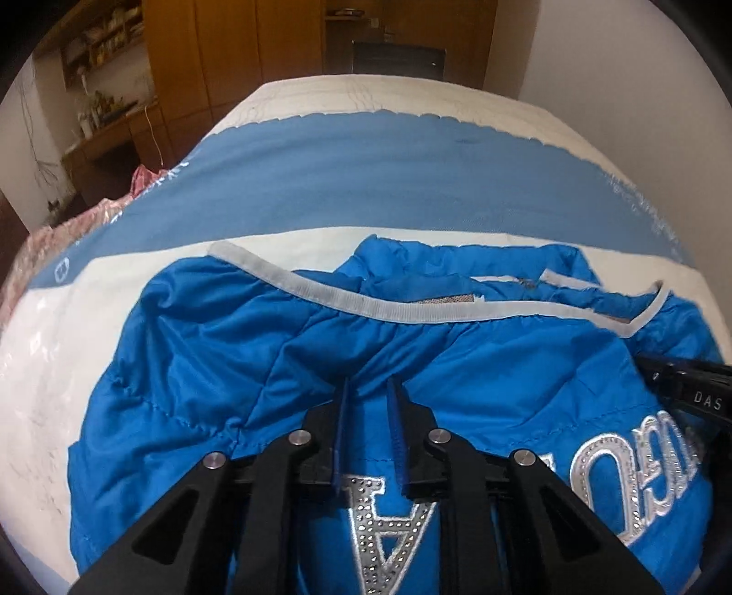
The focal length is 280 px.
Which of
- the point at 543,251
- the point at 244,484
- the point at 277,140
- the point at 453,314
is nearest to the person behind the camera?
the point at 244,484

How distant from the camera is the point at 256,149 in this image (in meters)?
0.291

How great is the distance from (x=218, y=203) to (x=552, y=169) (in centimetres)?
44.9

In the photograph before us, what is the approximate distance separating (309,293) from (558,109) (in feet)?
5.993

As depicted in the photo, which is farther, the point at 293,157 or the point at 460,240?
the point at 293,157

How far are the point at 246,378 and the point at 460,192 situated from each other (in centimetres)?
24.2

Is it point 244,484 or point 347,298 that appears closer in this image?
point 244,484

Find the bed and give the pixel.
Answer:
(69, 366)

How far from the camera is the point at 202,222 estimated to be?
0.212m

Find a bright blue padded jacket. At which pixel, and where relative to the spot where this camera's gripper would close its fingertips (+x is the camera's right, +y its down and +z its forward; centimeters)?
(220, 380), offset (-6.0, -0.6, -2.7)

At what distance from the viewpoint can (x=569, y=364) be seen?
0.405 feet

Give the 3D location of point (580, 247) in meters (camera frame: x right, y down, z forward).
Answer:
(0.218, -0.065, 0.218)

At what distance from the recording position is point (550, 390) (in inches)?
4.68

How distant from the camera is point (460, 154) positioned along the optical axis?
29.7cm

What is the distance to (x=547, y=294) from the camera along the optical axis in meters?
0.151

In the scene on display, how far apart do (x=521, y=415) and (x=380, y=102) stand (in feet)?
1.744

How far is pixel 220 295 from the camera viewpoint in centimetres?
11.3

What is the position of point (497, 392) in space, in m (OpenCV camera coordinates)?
(0.063, 0.038, 0.119)

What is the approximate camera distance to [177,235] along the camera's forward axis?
0.670 ft
